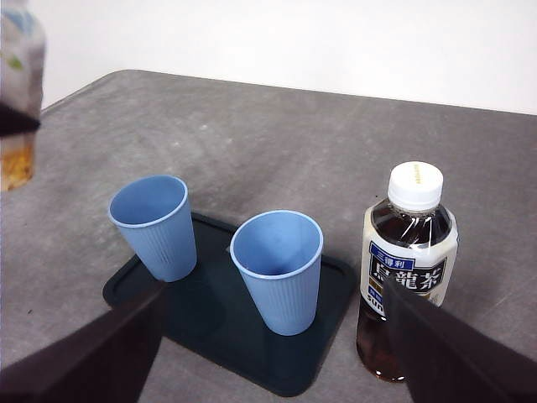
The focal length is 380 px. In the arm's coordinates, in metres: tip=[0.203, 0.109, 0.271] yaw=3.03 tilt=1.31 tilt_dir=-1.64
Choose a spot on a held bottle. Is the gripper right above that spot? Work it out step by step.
Held bottle: at (17, 92)
Spot straight below the gripper: below the picture
Gap right in the picture ~ -0.142 m
Gap up in the picture ~ 0.126 m
Picture right, in the arm's axes = (cos(yaw), sin(yaw)) = (cos(3.03), sin(3.03)) = (-0.994, 0.111)
Picture up, in the arm's axes = (-sin(yaw), cos(yaw)) = (-0.111, -0.994)
Move = gap right * picture right + gap up * picture up = -0.142 * (-0.994, 0.111) + 0.126 * (-0.111, -0.994) = (0.127, -0.141) m
Goal = tip + move = (0.203, 0.109) + (0.127, -0.141) = (0.330, -0.032) m
Length of the move = sqrt(0.127**2 + (-0.141)**2) = 0.190 m
Lined up (within 0.02 m)? 0.190 >= 0.02, so no
